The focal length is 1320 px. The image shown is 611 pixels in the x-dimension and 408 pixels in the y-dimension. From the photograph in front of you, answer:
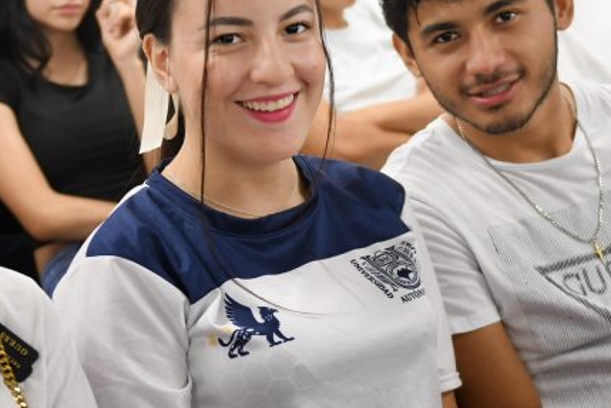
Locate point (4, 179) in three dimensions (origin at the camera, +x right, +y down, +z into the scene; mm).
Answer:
(-587, -50, 2538)

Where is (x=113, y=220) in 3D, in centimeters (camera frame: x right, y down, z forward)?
(-23, 2, 157)

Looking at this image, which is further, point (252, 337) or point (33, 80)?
point (33, 80)

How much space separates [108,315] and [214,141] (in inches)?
11.1

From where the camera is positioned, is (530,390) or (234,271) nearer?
(234,271)

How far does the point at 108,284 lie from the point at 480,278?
61 centimetres

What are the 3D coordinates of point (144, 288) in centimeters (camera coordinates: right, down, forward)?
(-19, 10, 151)

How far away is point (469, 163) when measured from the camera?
6.56 ft

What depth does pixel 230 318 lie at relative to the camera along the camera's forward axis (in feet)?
5.01

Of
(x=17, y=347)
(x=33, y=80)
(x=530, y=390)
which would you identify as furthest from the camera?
(x=33, y=80)

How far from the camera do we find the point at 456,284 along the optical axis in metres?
1.87

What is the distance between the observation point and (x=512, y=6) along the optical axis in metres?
1.97

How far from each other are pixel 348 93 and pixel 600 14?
2.24ft

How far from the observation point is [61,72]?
2795mm

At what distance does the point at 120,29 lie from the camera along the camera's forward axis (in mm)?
2804

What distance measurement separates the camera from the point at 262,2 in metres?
1.61

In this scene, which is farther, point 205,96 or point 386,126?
point 386,126

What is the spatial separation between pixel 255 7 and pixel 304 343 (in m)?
0.41

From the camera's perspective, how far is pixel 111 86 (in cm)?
280

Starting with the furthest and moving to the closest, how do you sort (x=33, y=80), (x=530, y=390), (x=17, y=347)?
(x=33, y=80)
(x=530, y=390)
(x=17, y=347)

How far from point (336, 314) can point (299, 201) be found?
0.62ft

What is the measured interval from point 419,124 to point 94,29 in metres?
0.73

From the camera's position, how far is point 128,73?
282cm
